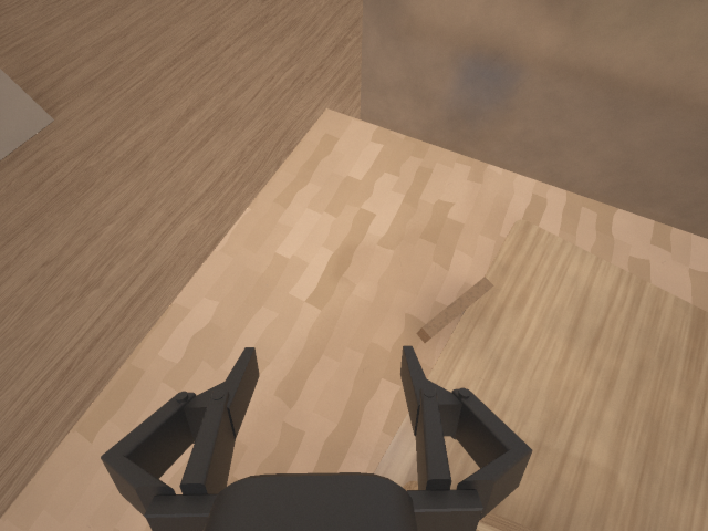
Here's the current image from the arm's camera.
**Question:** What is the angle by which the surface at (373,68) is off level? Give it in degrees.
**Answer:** 90 degrees

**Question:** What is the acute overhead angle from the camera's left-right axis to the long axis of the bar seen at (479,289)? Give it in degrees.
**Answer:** 37 degrees

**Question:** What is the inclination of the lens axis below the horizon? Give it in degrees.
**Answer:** 65 degrees

